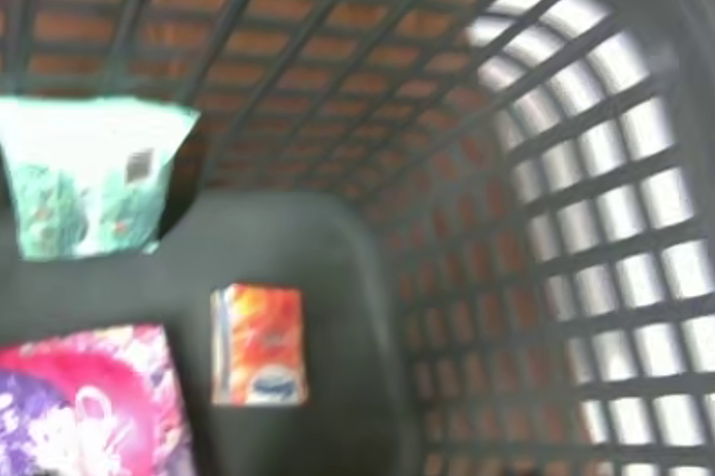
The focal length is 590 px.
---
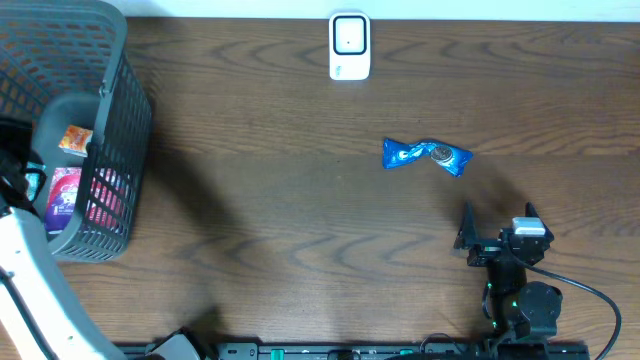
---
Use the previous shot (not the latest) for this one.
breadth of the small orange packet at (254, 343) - 0.057 m.
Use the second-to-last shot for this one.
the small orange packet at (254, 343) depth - 0.355 m.
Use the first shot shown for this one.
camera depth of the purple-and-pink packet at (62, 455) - 0.263 m.
